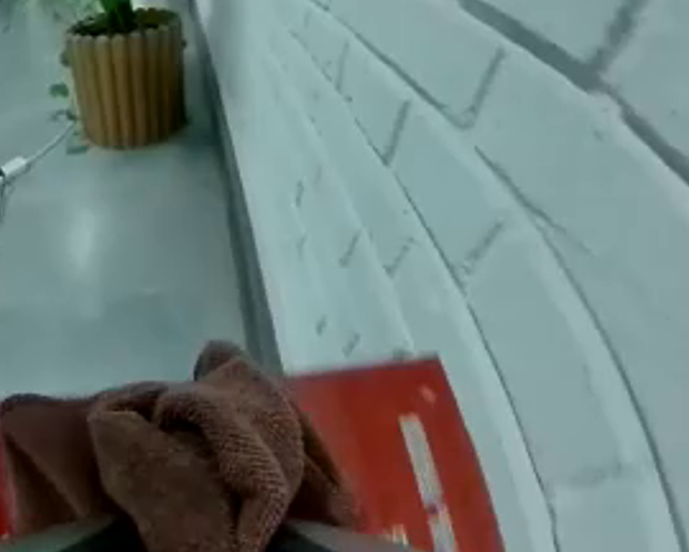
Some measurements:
### Is the red box located at (x=429, y=448) farther from the camera than the brown cloth located at (x=187, y=463), or is it the other way around?
The red box.

### What's the depth of the spot at (x=509, y=507) in this frame?
6.9 inches.

### Which would the camera see as farther away: the spot at (x=223, y=305) or the spot at (x=133, y=346)?
The spot at (x=223, y=305).

### Give the 3D distance separating the red box located at (x=429, y=448) and the spot at (x=343, y=210).
10.9 inches.

